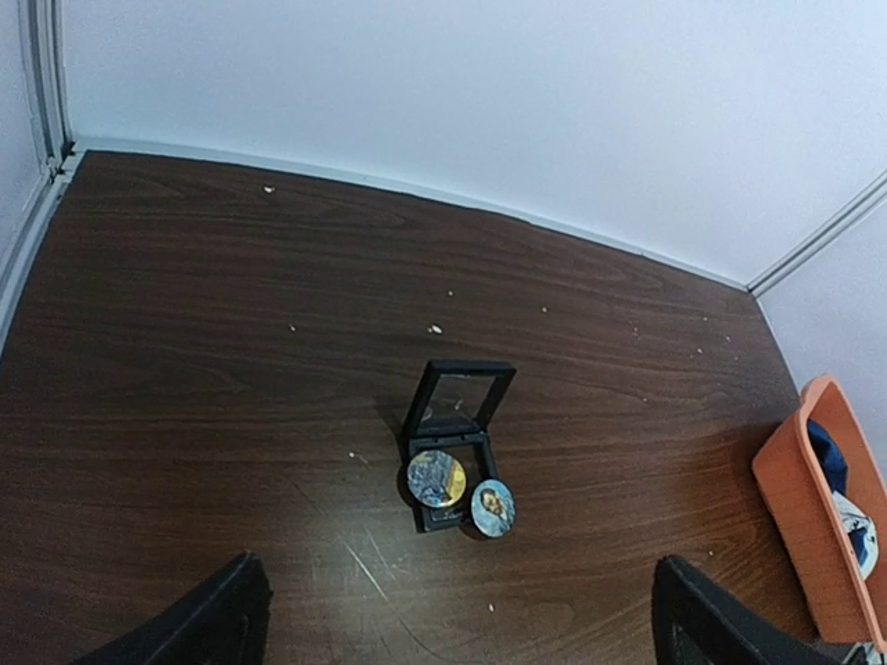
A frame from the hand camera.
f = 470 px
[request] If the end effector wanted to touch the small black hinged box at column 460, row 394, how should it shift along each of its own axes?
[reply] right: 0.1 centimetres / down: 8.6 centimetres / forward: 23.3 centimetres
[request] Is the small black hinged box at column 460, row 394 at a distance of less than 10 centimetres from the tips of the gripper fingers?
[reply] no
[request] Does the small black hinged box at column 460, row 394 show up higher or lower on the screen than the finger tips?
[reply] higher
